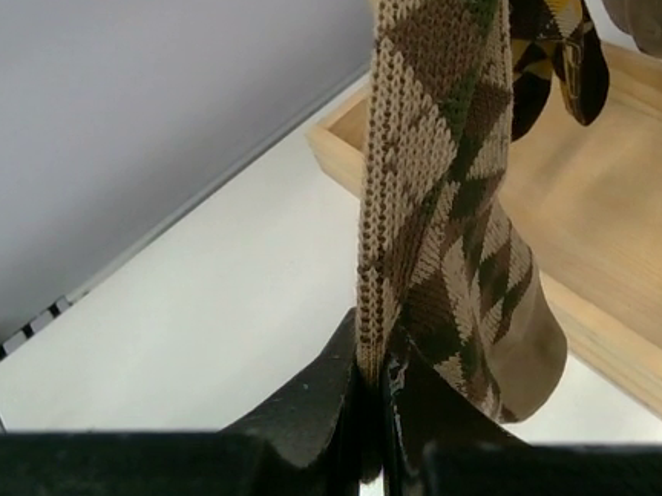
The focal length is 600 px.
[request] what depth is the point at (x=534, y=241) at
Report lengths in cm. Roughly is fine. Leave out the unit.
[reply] 46
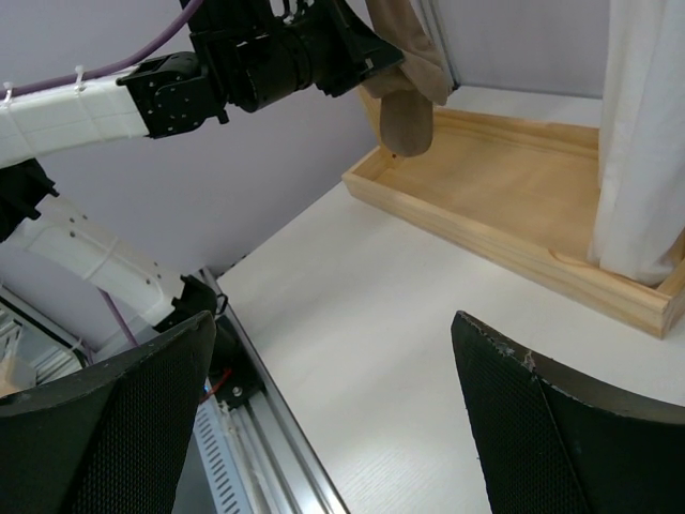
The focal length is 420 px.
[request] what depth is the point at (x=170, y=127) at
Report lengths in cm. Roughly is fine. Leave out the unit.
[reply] 39
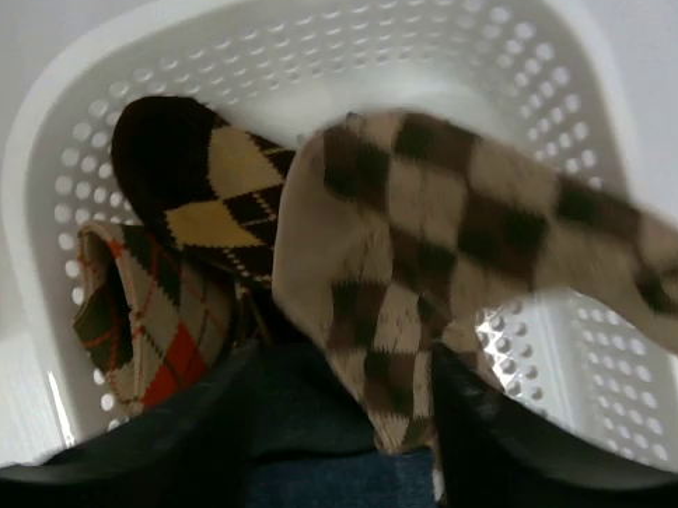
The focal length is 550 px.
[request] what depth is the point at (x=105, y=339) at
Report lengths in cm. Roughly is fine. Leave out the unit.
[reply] 22
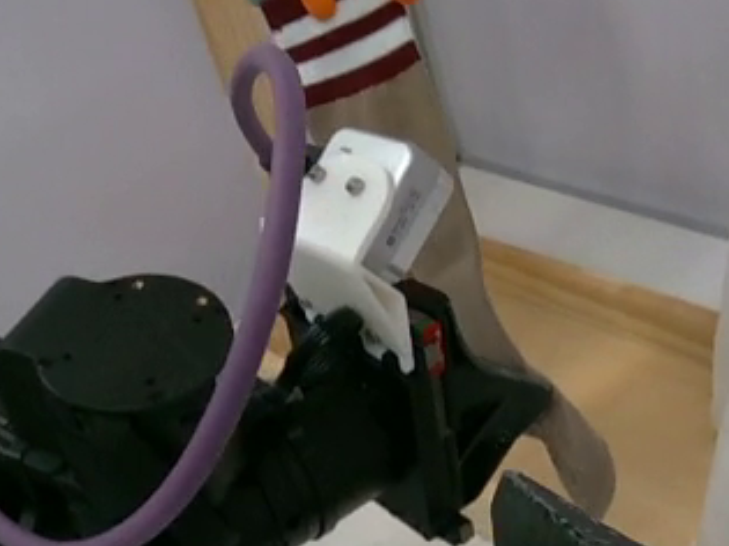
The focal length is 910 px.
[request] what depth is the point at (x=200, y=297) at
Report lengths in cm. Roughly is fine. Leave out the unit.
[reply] 26
